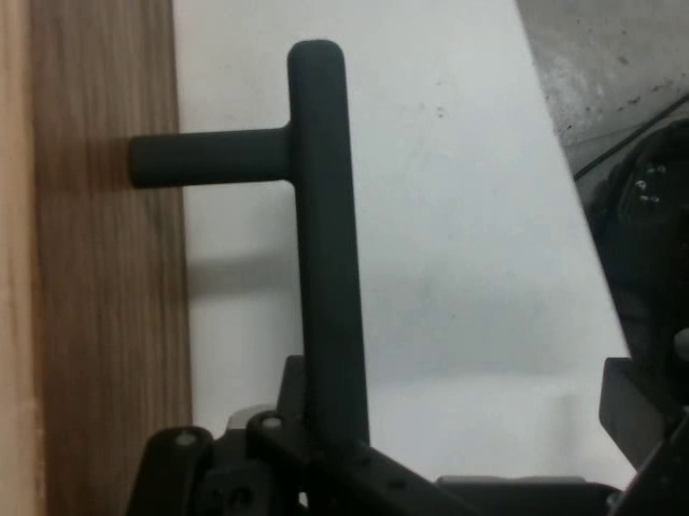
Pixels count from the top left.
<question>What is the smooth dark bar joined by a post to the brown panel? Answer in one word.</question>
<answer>Handle</answer>
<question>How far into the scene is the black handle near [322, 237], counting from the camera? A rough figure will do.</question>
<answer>133 mm.</answer>
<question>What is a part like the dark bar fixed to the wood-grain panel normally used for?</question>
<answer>It is normally gripped to pull a door or drawer open.</answer>
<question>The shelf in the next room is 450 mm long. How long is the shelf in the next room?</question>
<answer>The shelf in the next room is 450 mm long.</answer>
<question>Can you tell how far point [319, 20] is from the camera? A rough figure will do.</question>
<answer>242 mm.</answer>
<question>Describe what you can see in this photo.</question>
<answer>A dark bar-shaped piece with a post sticks out from a wood-grain panel on the left, in front of a plain white surface. Black gripper parts with screws show along the bottom edge. At the right there is a grey floor with a black cable and a dark object on it.</answer>
